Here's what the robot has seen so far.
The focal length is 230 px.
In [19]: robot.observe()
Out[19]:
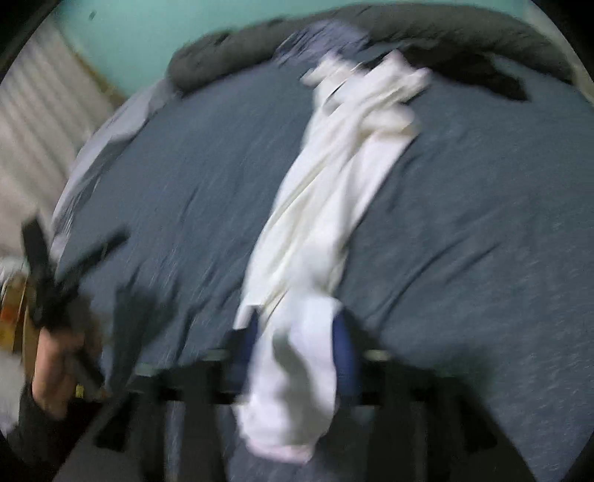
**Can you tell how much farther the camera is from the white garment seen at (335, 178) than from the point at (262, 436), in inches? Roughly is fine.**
5 inches

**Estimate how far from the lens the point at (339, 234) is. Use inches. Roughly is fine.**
8 inches

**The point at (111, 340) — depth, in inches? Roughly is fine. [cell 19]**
10 inches

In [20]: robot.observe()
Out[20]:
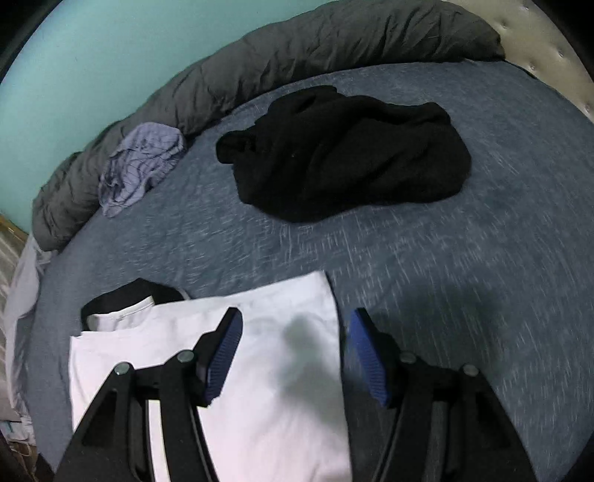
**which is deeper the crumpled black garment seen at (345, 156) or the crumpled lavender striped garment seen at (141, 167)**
the crumpled lavender striped garment

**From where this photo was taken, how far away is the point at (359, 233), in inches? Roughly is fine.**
8 inches

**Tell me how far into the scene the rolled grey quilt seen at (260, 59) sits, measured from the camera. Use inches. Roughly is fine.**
14 inches

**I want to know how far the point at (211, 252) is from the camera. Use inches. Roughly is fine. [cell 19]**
11 inches

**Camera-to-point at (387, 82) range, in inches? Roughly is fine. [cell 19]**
11 inches

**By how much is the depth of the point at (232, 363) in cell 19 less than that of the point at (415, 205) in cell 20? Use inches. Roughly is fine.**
4 inches

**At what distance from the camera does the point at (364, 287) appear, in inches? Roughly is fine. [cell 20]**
7 inches

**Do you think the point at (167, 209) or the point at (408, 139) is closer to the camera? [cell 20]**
the point at (408, 139)

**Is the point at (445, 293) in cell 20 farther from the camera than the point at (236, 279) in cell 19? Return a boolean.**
false

